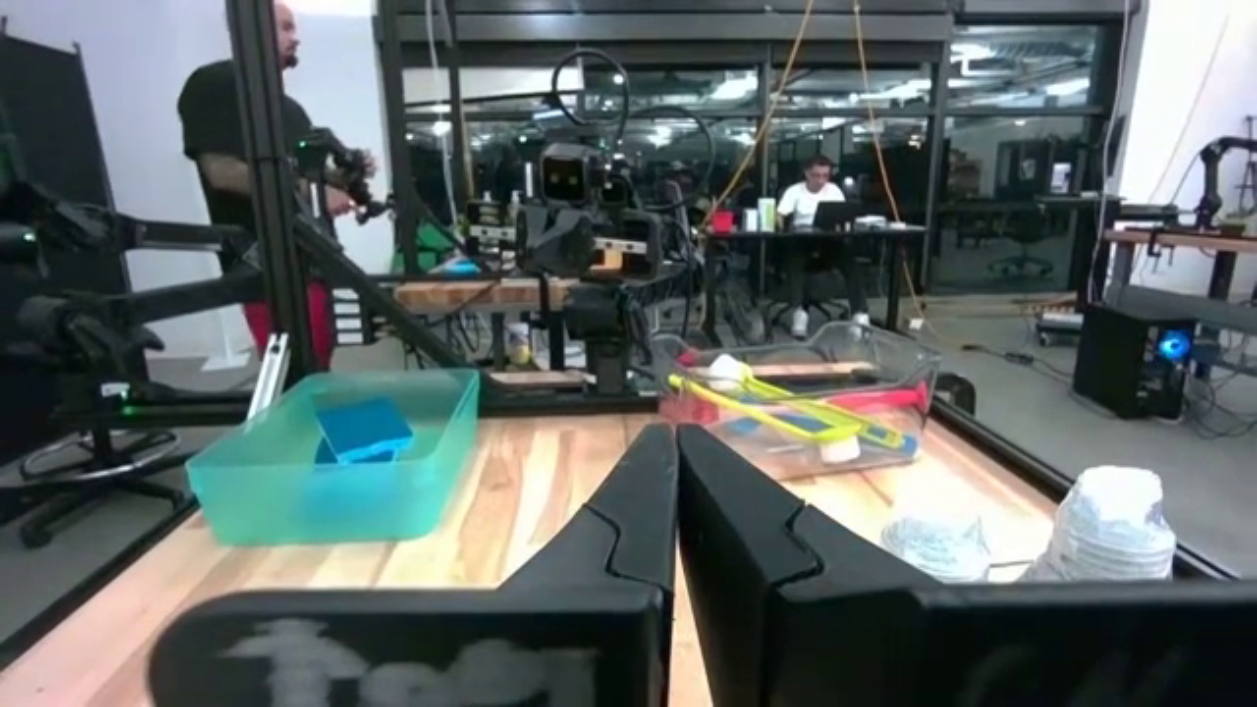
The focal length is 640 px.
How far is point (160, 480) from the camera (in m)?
2.339
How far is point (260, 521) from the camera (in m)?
0.479
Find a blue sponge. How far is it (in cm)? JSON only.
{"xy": [368, 433], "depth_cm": 54.5}
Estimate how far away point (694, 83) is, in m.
4.375
